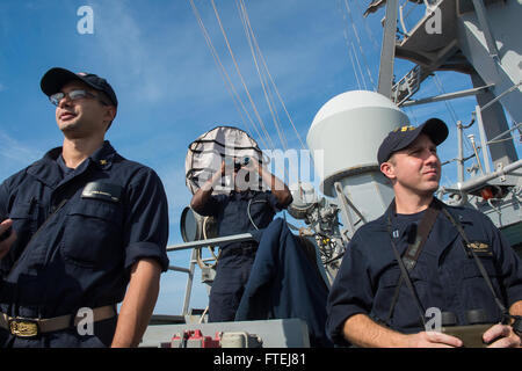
**Question:** Say the depth of the black strap on binoculars at x=412, y=253.
**Answer:** 1.68 m

**Question:** How far from the camera would you say the black binoculars at x=469, y=329 is?
**Answer:** 1.40 m

**Question:** The navy baseball cap at x=67, y=75: less than 0.9 m from camera? (Y/N)
**Answer:** N

**Question:** Which is closest to the camera between the sailor in navy blue uniform at x=238, y=222 and the spot at pixel x=417, y=158?
**Answer:** The spot at pixel x=417, y=158

**Question:** What is the depth value of the spot at pixel x=144, y=311?
**Answer:** 1.48 m

**Question:** Depth to the spot at pixel x=152, y=235, please.
**Answer:** 1.62 m

